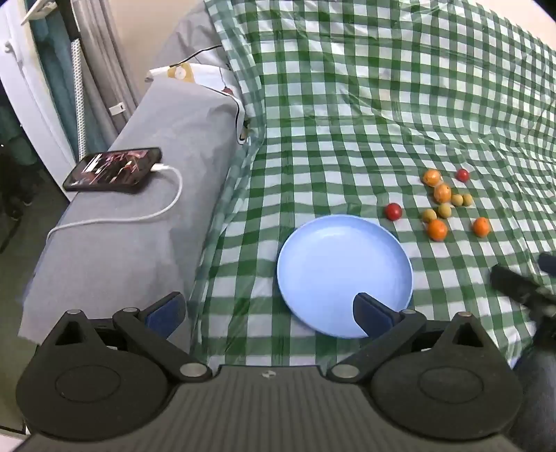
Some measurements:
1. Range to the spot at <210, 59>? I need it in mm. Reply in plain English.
Along the camera's viewing axis, the spot at <210, 59> is 509 millimeters out.
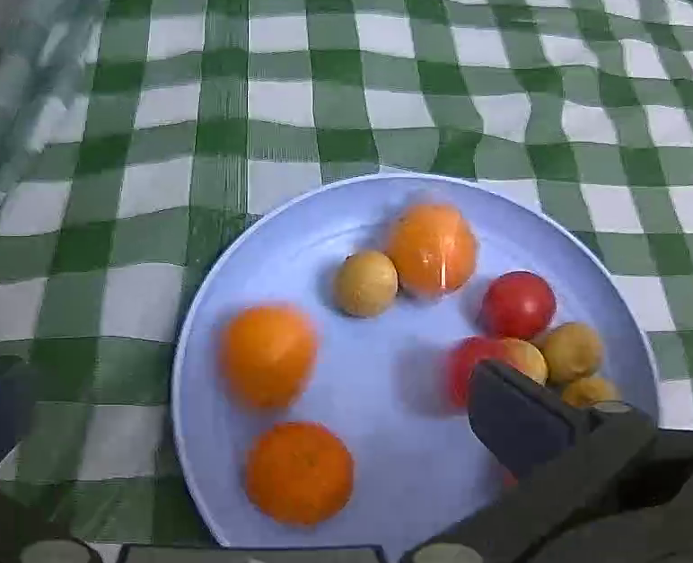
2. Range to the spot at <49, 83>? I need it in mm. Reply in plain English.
Along the camera's viewing axis, the spot at <49, 83> is 298 millimeters out.
